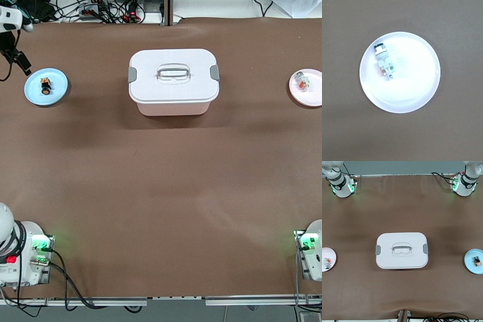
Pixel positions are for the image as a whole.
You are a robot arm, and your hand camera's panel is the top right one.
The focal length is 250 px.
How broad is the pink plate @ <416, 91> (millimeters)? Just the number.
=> 184
